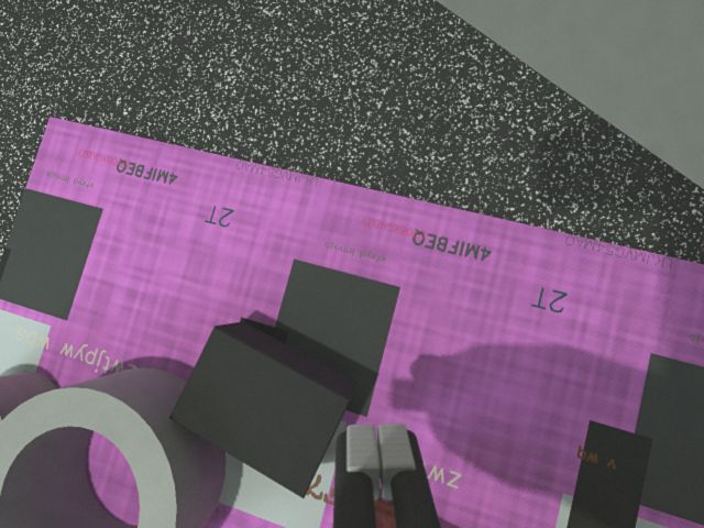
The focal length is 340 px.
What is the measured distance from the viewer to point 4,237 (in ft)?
0.794

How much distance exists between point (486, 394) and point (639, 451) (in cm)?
8.2

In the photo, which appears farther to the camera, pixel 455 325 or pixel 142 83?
pixel 142 83

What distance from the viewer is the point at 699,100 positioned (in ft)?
3.437

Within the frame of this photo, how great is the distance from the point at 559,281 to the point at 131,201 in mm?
277

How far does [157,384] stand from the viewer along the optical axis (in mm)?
195

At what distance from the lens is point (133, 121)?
239 mm

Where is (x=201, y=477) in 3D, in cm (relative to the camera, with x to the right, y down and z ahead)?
(-8.0, 11.4, 18.0)

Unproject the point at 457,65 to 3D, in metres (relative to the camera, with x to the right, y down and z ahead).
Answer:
(0.067, -0.127, 0.216)

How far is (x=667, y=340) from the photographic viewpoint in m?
0.184

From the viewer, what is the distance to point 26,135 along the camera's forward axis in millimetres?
248

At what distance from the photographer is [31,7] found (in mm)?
259

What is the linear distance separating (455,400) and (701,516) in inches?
5.24

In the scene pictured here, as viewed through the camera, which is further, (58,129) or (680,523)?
(58,129)

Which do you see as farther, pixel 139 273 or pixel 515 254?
pixel 139 273

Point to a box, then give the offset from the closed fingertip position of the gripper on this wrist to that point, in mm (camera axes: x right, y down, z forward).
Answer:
(264, 404), offset (-53, 6, 45)

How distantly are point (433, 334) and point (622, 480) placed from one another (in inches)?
4.82

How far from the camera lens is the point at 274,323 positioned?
0.210 meters
